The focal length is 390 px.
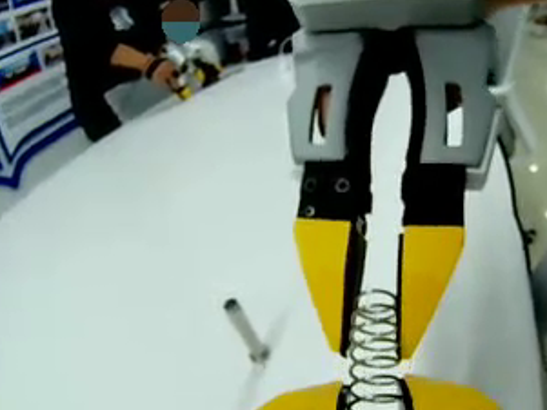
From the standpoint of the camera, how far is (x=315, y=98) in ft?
0.477

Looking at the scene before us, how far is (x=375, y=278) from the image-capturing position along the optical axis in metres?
0.314

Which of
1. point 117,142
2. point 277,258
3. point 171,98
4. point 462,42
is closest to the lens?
point 462,42

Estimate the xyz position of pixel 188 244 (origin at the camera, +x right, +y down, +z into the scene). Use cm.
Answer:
(-10.5, 4.7, 45.9)

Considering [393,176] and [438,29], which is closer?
[438,29]

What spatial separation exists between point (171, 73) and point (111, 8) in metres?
0.410

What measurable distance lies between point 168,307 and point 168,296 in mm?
16

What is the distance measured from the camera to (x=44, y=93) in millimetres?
2031

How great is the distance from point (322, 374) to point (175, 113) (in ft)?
3.533

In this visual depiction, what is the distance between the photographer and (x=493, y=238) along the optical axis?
0.994ft

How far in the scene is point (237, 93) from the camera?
1149mm

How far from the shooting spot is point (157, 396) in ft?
0.897

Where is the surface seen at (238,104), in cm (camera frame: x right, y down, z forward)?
(-10.0, -26.9, 101.7)

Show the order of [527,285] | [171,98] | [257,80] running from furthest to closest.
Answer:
1. [171,98]
2. [257,80]
3. [527,285]

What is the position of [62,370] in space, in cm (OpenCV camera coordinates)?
(-22.4, 16.3, 32.5)

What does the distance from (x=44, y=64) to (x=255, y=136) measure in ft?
6.744

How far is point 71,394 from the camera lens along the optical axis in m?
0.296

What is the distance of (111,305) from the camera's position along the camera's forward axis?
0.395m

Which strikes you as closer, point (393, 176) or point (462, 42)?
point (462, 42)

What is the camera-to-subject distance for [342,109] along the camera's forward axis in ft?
0.457

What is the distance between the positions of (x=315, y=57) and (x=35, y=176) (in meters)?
2.403

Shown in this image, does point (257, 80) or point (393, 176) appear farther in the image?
point (257, 80)

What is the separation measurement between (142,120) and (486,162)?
51.34 inches
